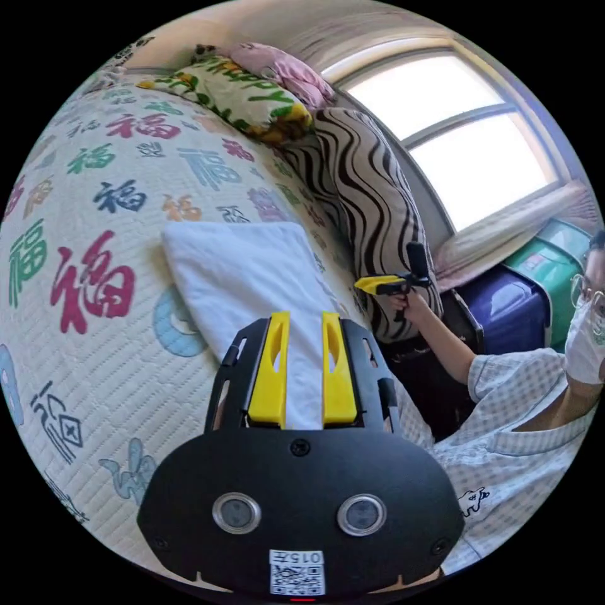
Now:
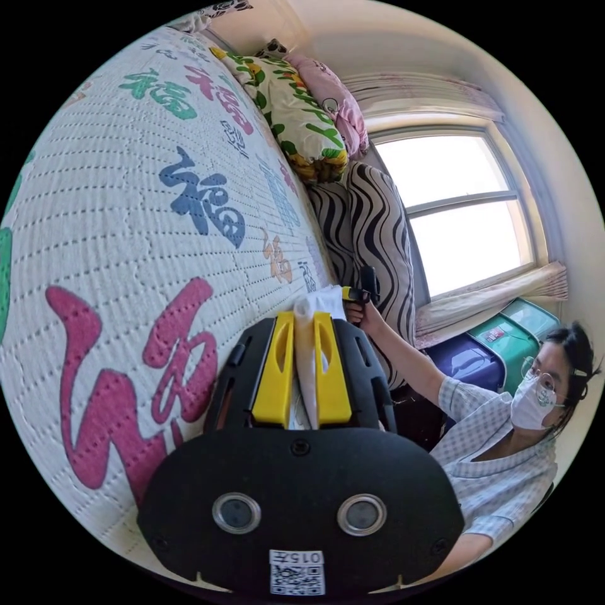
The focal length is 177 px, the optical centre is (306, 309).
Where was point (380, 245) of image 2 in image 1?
[357, 176]
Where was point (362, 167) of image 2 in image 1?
[321, 112]
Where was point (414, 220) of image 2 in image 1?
[415, 151]
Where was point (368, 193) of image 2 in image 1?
[332, 131]
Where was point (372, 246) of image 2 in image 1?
[349, 180]
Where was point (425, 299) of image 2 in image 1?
[447, 231]
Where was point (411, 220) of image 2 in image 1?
[412, 153]
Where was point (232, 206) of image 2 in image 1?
[137, 193]
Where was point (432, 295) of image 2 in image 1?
[457, 228]
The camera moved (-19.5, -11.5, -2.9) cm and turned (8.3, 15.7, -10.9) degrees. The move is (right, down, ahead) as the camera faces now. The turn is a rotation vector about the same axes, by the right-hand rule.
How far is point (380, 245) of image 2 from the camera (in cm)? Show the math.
Same point in image 1: (357, 176)
Lens distortion: too large to triangulate
Depth ≈ 66.0 cm
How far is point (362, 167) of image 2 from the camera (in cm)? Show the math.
Same point in image 1: (321, 112)
Lens distortion: too large to triangulate
Depth ≈ 67.7 cm
